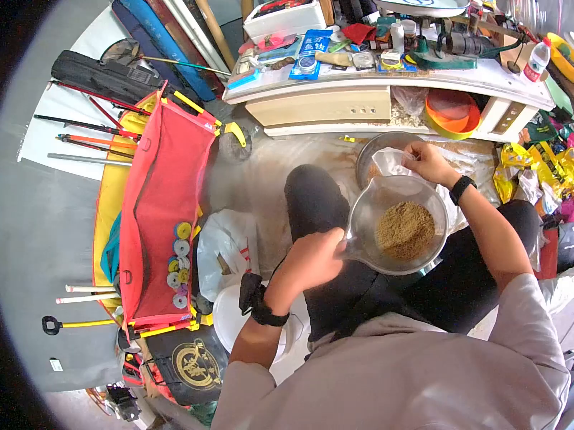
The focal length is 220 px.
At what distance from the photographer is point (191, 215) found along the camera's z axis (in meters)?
0.83

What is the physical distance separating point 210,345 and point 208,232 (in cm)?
60.4

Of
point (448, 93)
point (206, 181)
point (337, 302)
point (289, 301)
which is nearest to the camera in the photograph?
point (289, 301)

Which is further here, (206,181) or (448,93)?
(206,181)

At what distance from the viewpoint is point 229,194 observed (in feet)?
4.16

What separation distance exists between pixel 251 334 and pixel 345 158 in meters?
0.84

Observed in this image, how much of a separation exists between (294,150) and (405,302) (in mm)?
917

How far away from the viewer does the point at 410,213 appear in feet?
1.20

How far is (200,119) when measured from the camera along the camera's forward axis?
34.29 inches

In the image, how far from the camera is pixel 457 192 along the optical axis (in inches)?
12.18

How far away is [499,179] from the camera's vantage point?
2.010 ft

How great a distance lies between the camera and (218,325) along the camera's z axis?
0.72 m

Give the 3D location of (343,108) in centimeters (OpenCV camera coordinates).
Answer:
(21.2, -42.2, 77.6)

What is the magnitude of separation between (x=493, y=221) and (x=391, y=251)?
20.6 cm

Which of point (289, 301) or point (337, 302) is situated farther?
point (337, 302)

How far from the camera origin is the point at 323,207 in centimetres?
47.4

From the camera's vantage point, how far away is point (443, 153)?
2.520ft

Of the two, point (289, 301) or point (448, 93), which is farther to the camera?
point (448, 93)

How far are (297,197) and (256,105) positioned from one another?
1.941 feet

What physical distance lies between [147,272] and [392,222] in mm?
796

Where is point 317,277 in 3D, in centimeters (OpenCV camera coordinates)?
(4.4, 9.6, 32.5)

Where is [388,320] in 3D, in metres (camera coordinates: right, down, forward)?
(0.187, 0.205, 0.354)

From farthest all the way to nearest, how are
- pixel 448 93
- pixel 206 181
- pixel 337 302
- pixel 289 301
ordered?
pixel 206 181
pixel 448 93
pixel 337 302
pixel 289 301
